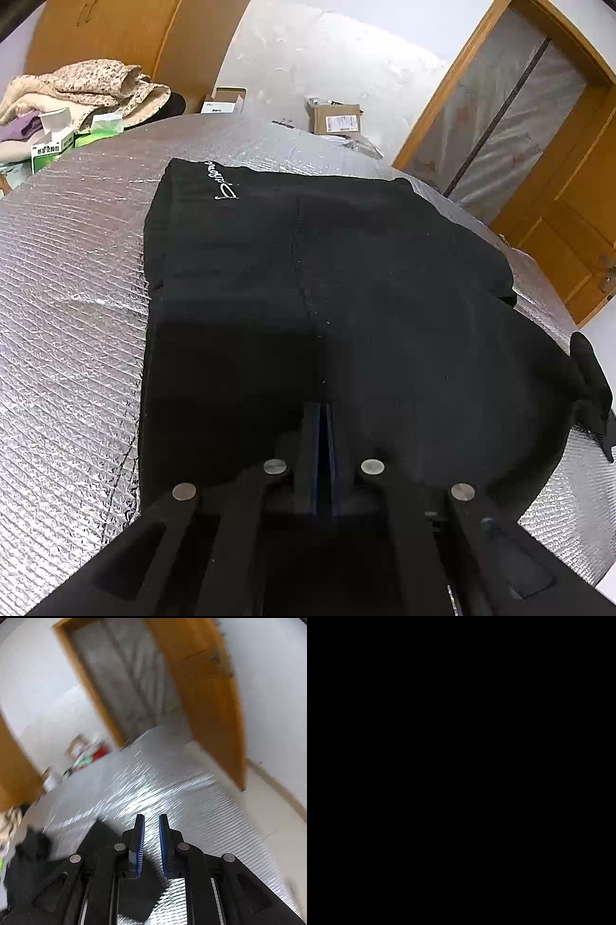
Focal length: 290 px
Depth estimate for pixel <260, 498>, please. No need to be exact. 6 centimeters
Is pixel <537, 154> further away from the camera than pixel <342, 298>? True or false? True
Please tell me the depth of pixel <129, 385> as seen from the camera. No need to be exact. 10 centimeters
Report the depth value at pixel <492, 182>. No need to be exact. 143 centimeters
How far is pixel <512, 472> to pixel <492, 182>? No need to be exact. 188 centimeters
Using depth, how far is pixel <107, 253> from pixel <260, 498>? No need to be exact. 16 centimeters
Give me the direct distance from pixel <342, 298> to pixel <129, 385>. No need to be exact. 12 centimeters
For this image, determine the depth of pixel <107, 253>. No need to be exact. 15 centimeters
